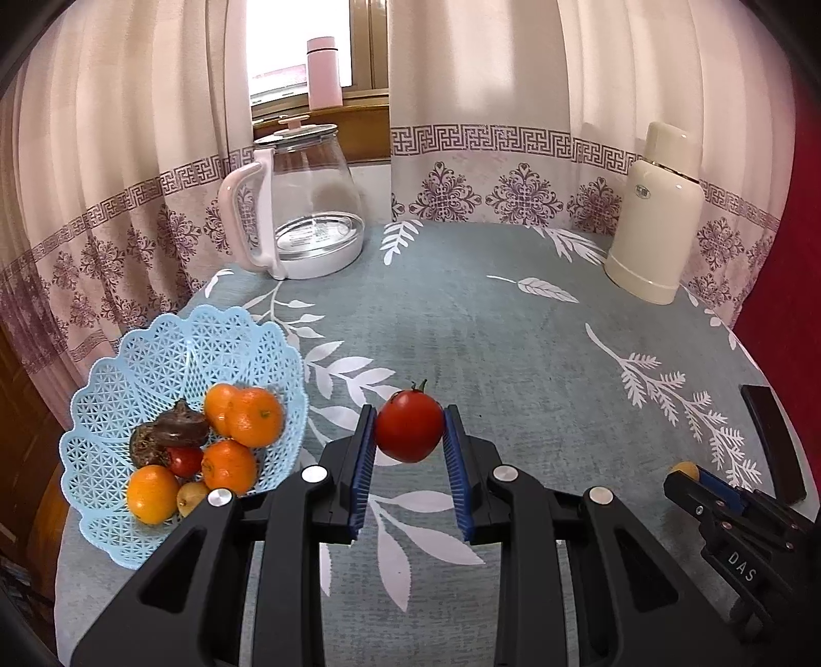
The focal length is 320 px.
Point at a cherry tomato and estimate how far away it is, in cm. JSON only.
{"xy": [411, 420], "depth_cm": 10.9}
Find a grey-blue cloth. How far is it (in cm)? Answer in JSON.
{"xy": [591, 385], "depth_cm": 23.8}
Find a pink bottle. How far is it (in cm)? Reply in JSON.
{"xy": [317, 86], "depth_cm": 44.0}
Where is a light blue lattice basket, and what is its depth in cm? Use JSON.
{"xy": [163, 362], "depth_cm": 22.3}
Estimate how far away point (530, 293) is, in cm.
34.3
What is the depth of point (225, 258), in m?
0.551
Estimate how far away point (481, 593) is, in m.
0.127
